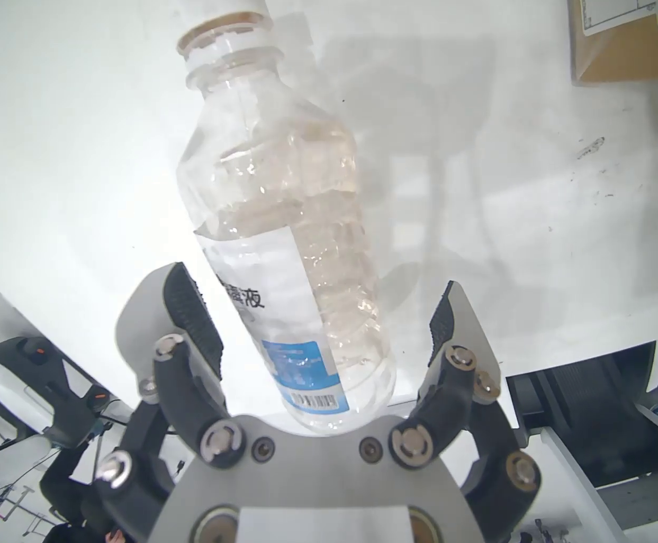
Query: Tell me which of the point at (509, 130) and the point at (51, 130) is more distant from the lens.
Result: point at (51, 130)
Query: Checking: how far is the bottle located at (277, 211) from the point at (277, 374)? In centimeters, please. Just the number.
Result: 7.2
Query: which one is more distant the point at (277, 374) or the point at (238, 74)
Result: point at (277, 374)
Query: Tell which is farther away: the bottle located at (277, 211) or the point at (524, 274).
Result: point at (524, 274)
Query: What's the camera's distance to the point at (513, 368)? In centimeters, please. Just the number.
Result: 17.9
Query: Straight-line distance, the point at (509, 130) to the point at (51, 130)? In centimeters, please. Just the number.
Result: 24.3
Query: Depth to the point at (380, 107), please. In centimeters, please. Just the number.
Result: 11.1
